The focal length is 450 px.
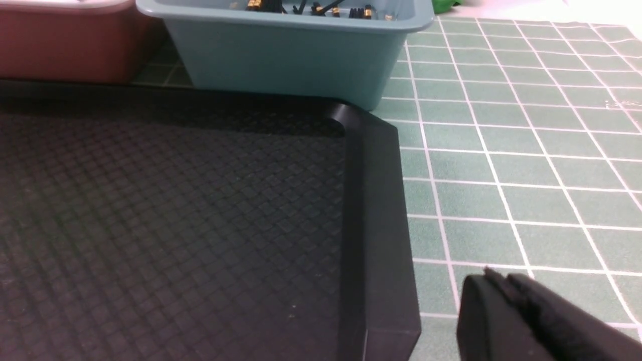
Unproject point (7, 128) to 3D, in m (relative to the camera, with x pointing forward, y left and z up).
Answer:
(0.370, 0.263, 0.049)

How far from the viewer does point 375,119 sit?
13.51 inches

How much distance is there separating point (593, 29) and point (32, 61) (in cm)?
60.7

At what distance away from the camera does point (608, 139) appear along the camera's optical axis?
385 mm

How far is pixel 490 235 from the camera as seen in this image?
0.299m

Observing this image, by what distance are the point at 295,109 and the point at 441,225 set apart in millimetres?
163

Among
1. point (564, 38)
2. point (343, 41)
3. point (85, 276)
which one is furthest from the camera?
point (564, 38)

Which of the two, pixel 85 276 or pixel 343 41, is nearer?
pixel 85 276

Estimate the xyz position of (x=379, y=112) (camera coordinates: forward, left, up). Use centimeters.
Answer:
(41.6, -4.5, 7.0)

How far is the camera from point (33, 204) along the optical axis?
0.304 metres

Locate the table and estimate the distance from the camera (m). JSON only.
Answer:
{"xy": [502, 150], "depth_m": 0.372}

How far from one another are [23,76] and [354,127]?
29.1 cm

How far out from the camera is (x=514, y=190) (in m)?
0.334

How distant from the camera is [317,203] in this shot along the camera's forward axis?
0.310 m

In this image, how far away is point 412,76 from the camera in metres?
0.467

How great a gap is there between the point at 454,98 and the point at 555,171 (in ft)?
0.410

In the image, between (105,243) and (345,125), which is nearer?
(105,243)

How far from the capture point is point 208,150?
0.353 meters
